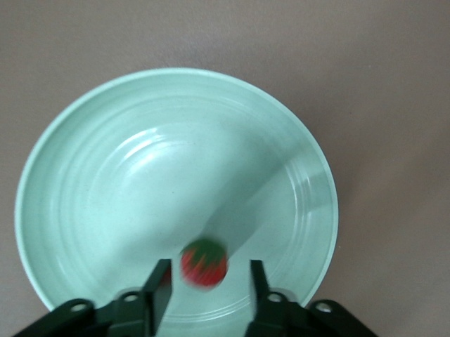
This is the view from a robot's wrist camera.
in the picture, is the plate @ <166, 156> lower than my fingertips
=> No.
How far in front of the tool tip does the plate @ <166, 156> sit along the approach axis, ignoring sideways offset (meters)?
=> Along the gripper's pointing direction, the plate @ <166, 156> lies ahead of the fingertips by 0.02 m.
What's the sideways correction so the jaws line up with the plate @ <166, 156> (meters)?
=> Lining my fingers up with the plate @ <166, 156> takes a sideways move of 0.03 m left.
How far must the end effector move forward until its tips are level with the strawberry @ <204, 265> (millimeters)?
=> The approach depth from the fingertips to the strawberry @ <204, 265> is about 7 mm.
